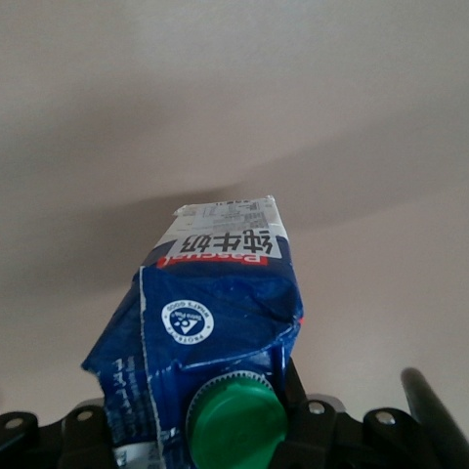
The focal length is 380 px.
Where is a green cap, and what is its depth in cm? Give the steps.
Position in the image: (233, 425)
Edges: (188, 421), (286, 421)
Size in pixels = 286 − 188 = 98 px
Physical size ≈ 2.9 cm
Depth = focal length × physical size ÷ size in pixels = 380 × 2.9 ÷ 98 = 11.2 cm
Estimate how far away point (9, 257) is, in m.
0.37
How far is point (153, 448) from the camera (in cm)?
11.6
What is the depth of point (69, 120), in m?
0.33
